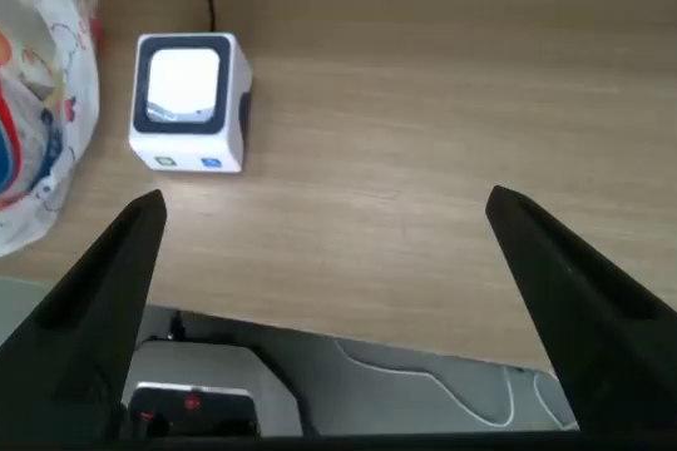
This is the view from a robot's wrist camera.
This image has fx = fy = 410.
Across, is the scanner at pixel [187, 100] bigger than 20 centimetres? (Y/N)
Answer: N
